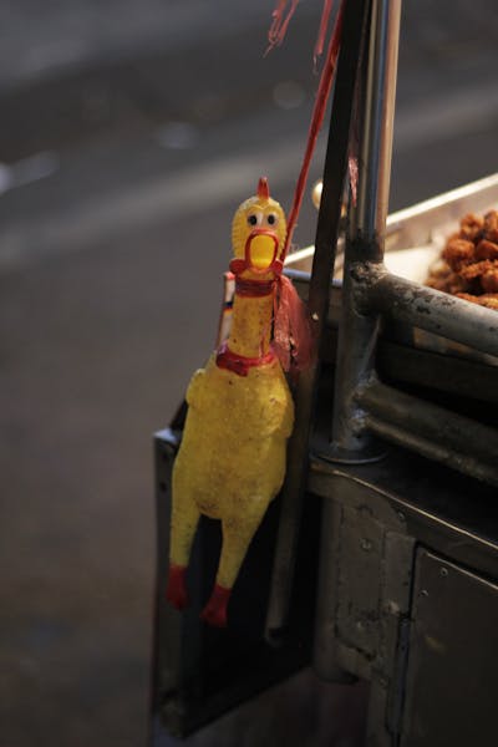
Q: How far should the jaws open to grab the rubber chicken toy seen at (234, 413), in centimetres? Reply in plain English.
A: Edge to edge, the rubber chicken toy seen at (234, 413) spans 6.9 cm.
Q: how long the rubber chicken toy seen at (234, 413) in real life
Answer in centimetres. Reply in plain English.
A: The estimate for the length of the rubber chicken toy seen at (234, 413) is 29.5 cm.
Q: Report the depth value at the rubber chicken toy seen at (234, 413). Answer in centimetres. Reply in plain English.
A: Looking through the camera, the rubber chicken toy seen at (234, 413) is about 113.1 cm away.
